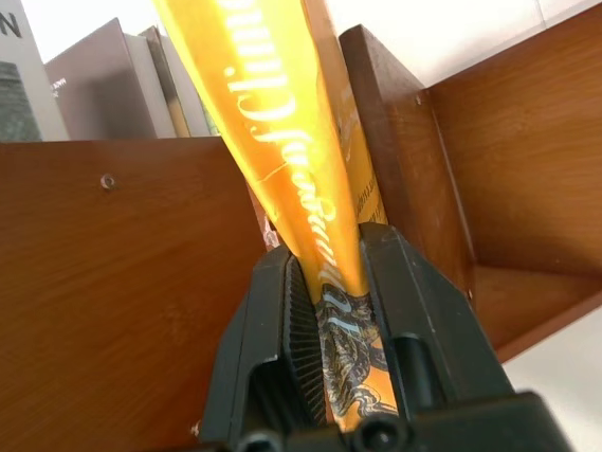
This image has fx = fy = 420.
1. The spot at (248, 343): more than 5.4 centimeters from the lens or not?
Yes.
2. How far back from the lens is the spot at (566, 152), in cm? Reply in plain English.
Looks like 26.3 centimeters.
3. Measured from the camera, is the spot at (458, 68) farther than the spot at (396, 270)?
Yes.
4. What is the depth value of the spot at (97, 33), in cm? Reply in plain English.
Maybe 33.0 centimeters.
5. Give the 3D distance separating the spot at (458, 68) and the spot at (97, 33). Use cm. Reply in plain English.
~28.9 centimeters
